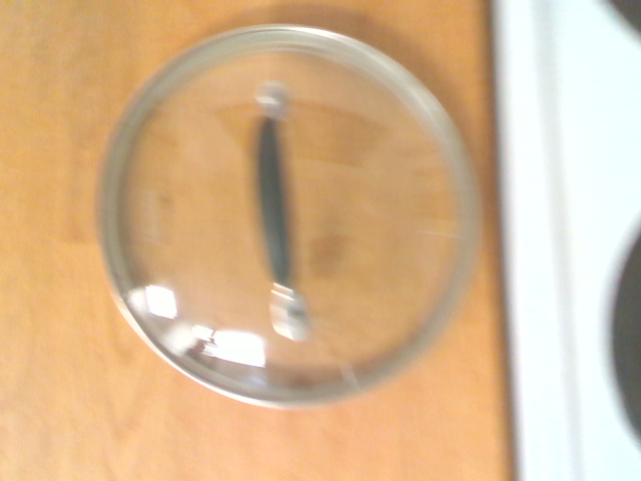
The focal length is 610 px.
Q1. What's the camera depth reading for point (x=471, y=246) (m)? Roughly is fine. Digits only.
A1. 0.29

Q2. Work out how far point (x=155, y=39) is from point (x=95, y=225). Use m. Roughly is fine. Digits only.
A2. 0.09

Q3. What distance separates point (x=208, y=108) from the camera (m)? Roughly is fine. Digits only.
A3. 0.29

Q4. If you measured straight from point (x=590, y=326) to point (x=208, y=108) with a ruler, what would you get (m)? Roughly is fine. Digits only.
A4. 0.21

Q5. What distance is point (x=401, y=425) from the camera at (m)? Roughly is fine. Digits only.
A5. 0.28

